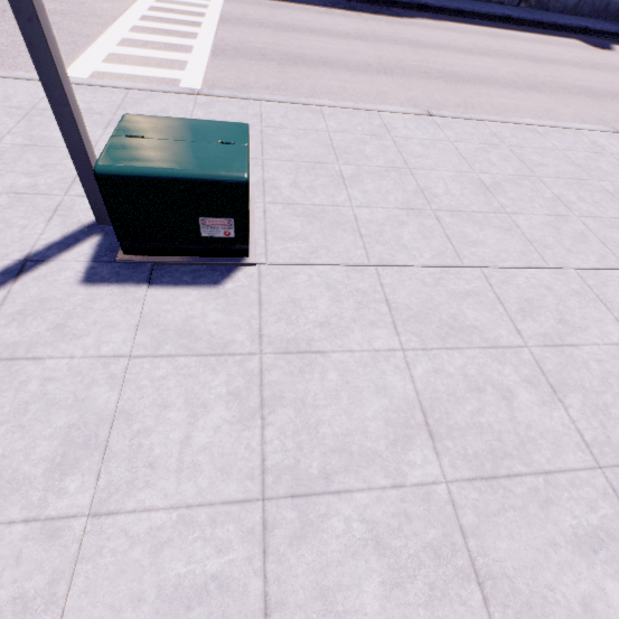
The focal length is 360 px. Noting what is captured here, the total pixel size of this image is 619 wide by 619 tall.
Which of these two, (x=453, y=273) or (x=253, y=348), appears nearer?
(x=253, y=348)

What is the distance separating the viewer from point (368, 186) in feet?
18.5

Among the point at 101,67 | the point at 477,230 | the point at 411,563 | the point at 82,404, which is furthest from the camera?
the point at 101,67

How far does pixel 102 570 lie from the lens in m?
2.20

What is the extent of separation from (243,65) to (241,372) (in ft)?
31.5

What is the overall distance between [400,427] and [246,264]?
239 cm

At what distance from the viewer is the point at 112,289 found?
368cm

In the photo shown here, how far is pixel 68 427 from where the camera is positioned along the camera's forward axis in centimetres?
273

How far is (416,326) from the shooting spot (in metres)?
3.81

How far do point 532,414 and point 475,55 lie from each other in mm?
15477

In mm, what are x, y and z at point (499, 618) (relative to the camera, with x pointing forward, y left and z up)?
(2229, -1213, -1965)

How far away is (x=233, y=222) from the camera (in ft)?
12.4

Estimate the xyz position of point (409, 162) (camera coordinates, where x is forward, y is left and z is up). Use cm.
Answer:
(633, -177, 259)

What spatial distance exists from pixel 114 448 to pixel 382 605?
212cm

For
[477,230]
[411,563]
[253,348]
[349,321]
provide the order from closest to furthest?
[411,563], [253,348], [349,321], [477,230]

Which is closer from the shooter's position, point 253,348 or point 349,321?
point 253,348

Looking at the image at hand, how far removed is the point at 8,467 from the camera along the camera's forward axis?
2.51m

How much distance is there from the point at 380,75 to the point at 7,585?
41.0 feet

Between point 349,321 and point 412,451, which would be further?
point 349,321

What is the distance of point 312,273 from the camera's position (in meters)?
4.18

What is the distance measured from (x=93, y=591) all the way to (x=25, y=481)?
0.88m

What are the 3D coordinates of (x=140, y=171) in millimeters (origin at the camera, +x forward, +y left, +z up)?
(3329, 1542, 1258)

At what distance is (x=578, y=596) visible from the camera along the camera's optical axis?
2.35 meters
